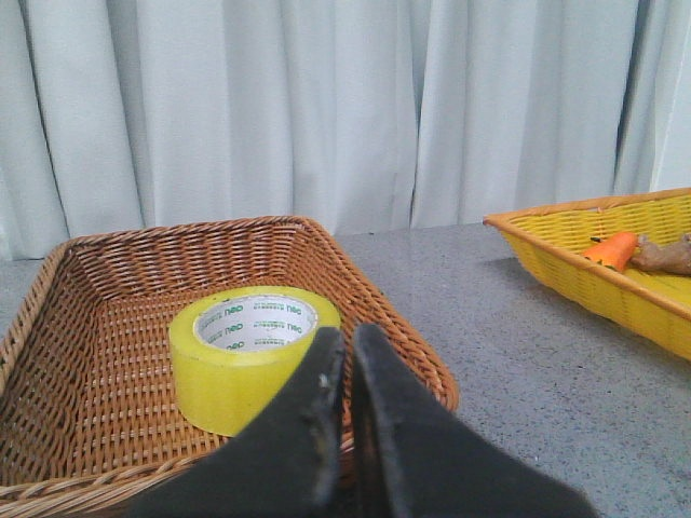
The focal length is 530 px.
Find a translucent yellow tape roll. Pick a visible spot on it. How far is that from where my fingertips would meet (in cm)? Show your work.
Where the fingertips would meet: at (344, 388), depth ≈ 11.6 cm
Translucent yellow tape roll: at (241, 340), depth ≈ 39.6 cm
Ahead = object depth - fingertip depth = 39.6 - 11.6 = 28.0 cm
Right of the fingertips ≈ -7.7 cm
Down from the fingertips ≈ 4.3 cm
Straight-line distance = √(ahead² + right² + down²) = √(28.0² + (-7.7)² + 4.3²) = 29.4 cm
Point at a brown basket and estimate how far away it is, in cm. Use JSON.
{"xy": [94, 432], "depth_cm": 32.6}
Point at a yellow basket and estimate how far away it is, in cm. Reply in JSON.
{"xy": [659, 216], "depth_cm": 64.3}
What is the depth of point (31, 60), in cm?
55.6
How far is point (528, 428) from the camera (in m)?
0.351
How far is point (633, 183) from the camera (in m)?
0.837
